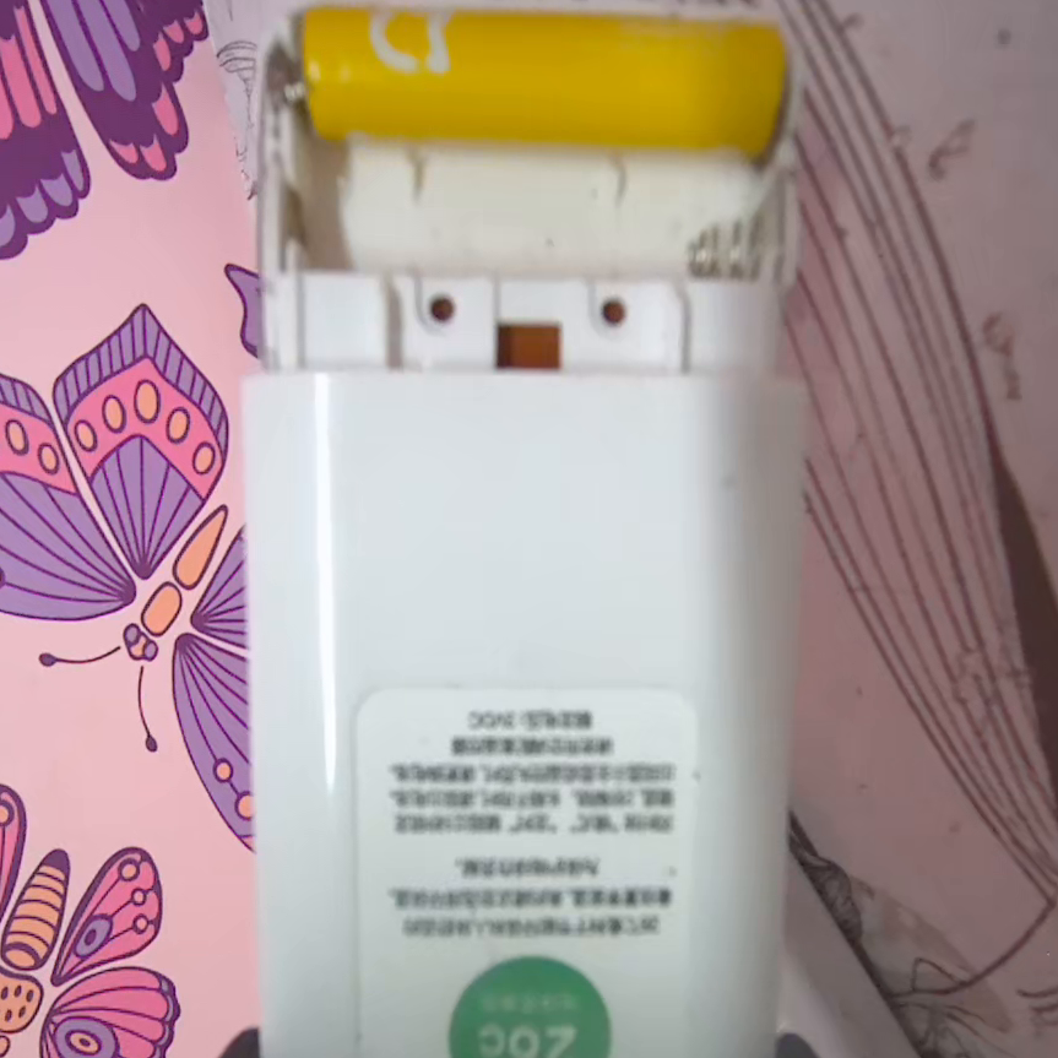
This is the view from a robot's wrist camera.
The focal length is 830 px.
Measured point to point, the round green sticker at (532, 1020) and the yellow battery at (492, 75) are 82 millimetres apart.
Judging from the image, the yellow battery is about 44 millimetres long.
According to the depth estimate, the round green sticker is 79 millimetres from the camera.
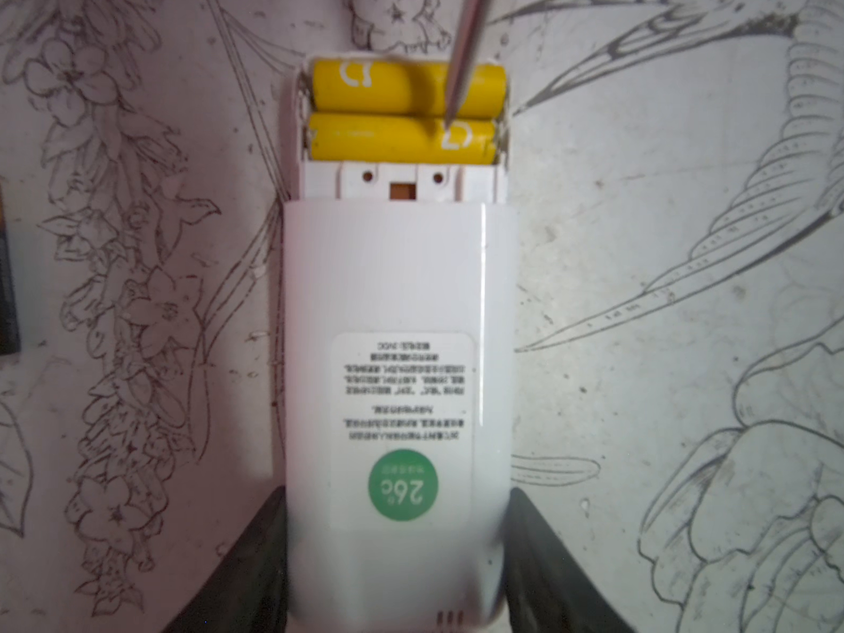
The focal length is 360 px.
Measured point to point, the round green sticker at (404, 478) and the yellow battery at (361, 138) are 71 millimetres apart.
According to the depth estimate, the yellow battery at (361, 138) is 80 millimetres from the camera.
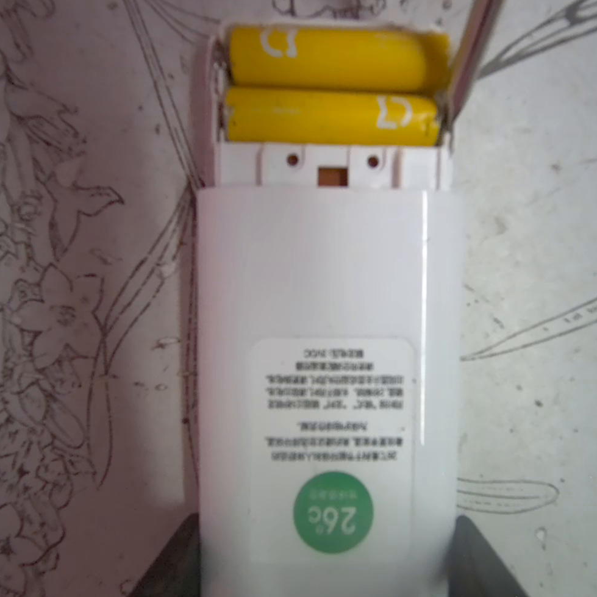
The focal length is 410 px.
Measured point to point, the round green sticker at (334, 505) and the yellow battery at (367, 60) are 81 millimetres apart.
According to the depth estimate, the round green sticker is 79 millimetres from the camera.
